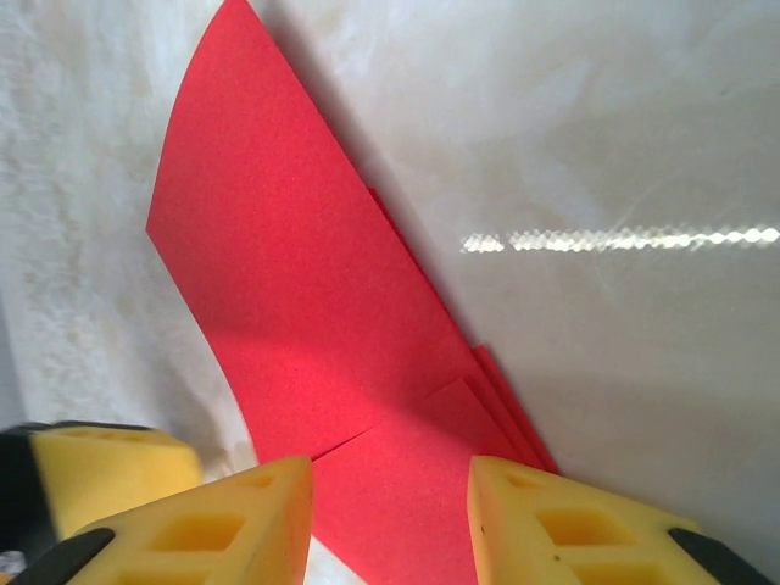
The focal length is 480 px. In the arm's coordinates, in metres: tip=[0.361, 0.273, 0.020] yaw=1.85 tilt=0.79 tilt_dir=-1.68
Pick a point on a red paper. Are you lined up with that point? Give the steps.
Red paper: pixel (329, 332)
Going straight down, the gripper lands at: (421, 462)
Error right in the picture ~ -0.028 m
Error up in the picture ~ 0.024 m
Picture right, in the arm's axes = (cos(yaw), sin(yaw)) = (cos(1.85), sin(1.85)) = (-0.276, 0.961)
Picture up, in the arm's axes = (-sin(yaw), cos(yaw)) = (-0.961, -0.276)
Move = error right * picture right + error up * picture up = -0.028 * (-0.276, 0.961) + 0.024 * (-0.961, -0.276) = (-0.015, -0.034) m
Target = tip + move = (0.361, 0.273) + (-0.015, -0.034) = (0.346, 0.239) m
Length of the move = sqrt((-0.015)**2 + (-0.034)**2) = 0.037 m
Lined up (within 0.02 m)? 0.037 >= 0.02, so no
